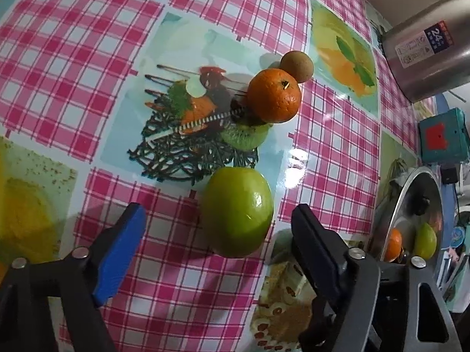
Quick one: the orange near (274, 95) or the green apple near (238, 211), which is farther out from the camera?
The orange.
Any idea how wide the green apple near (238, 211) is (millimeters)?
38 millimeters.
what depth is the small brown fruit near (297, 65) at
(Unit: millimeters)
159 millimeters.
